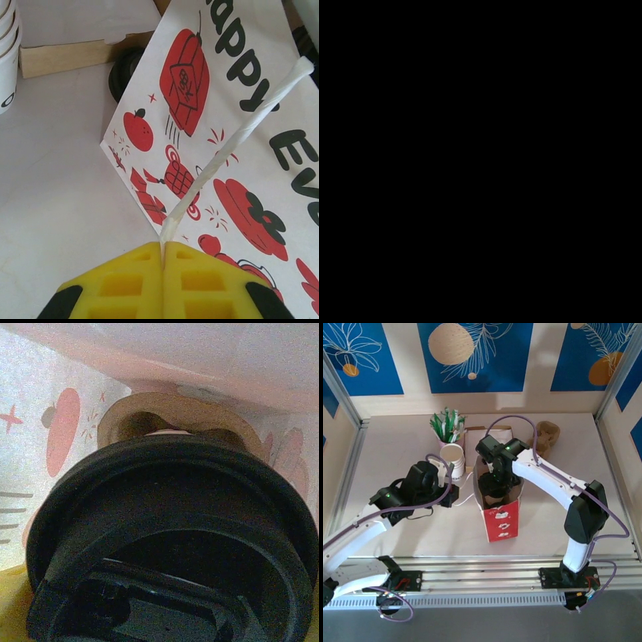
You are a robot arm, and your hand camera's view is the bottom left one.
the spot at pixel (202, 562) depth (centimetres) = 8
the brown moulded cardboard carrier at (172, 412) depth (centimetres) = 14
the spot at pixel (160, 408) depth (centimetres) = 14
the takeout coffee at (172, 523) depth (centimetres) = 6
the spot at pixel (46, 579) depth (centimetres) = 7
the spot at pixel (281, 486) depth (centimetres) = 7
